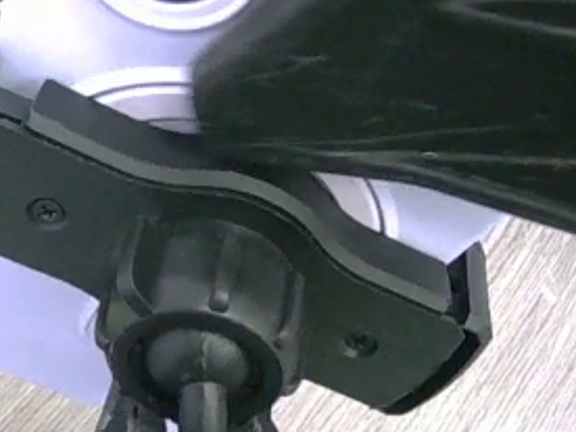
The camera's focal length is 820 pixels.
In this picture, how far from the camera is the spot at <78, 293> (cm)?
approx. 13.3 cm
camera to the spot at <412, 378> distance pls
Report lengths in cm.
approx. 12.8 cm
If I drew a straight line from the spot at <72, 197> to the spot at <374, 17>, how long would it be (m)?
approx. 0.048 m
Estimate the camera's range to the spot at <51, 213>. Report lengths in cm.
approx. 11.0 cm
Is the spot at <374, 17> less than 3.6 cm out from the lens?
no
